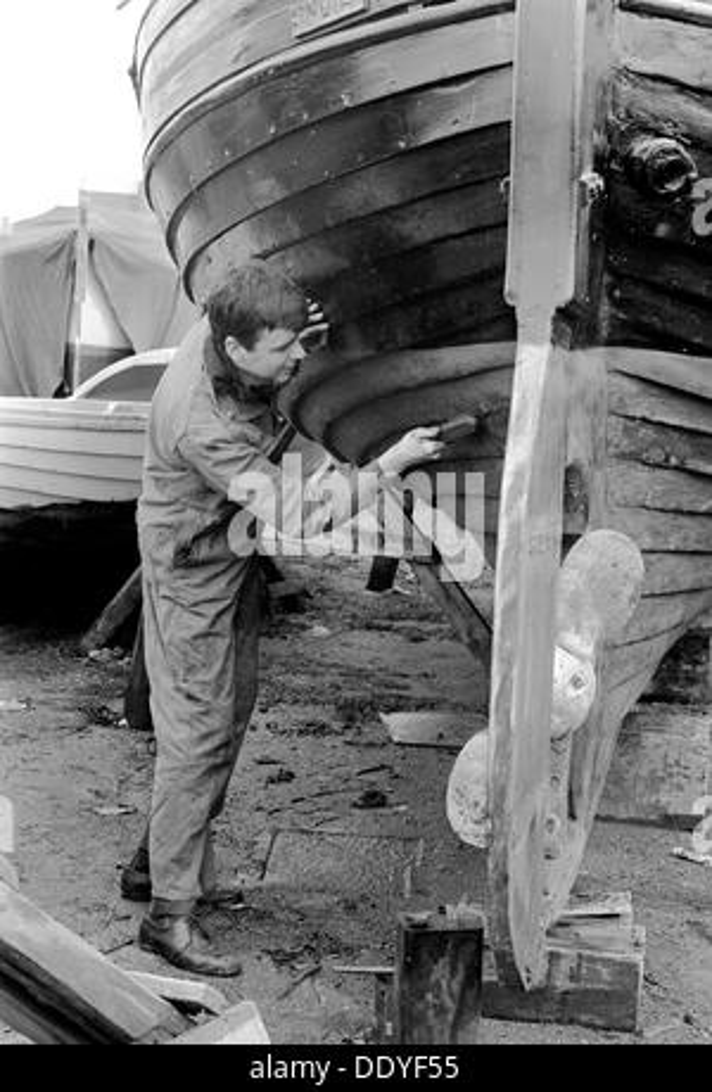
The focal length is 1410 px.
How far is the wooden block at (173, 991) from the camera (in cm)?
267.4
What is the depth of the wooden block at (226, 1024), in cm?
244.1
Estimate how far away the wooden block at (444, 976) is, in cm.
272.5
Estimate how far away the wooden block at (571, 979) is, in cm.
314.6
